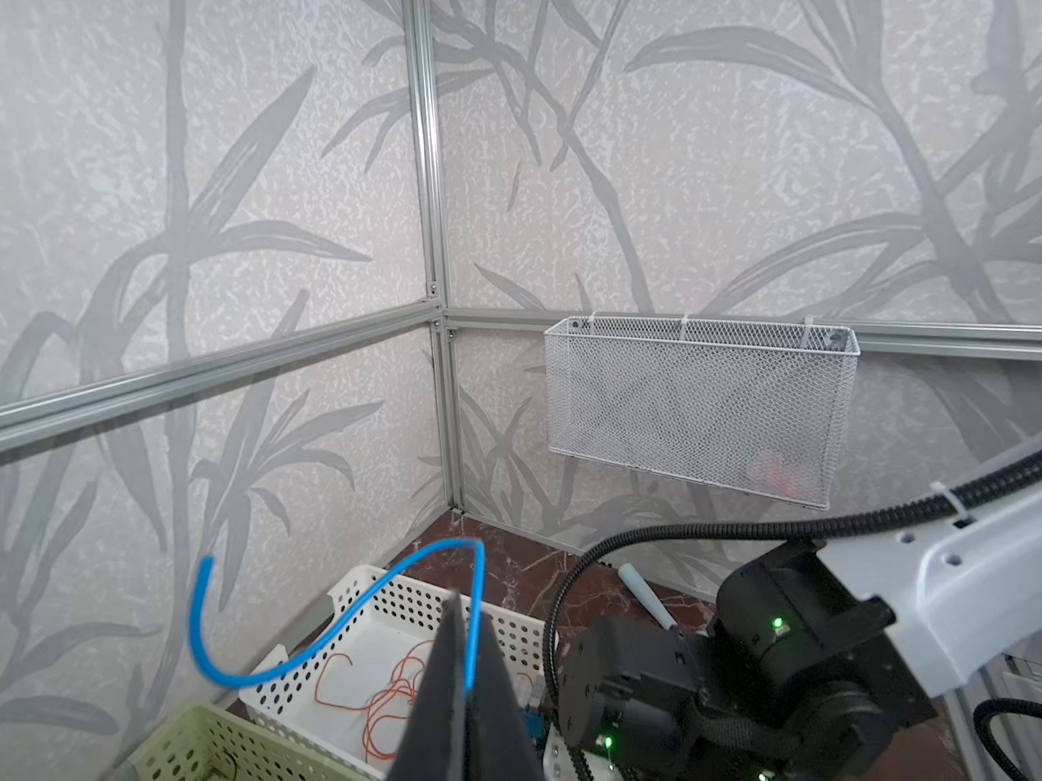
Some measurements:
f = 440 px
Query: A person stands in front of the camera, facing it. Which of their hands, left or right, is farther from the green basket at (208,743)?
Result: left
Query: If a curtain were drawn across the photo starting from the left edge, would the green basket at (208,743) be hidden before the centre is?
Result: yes
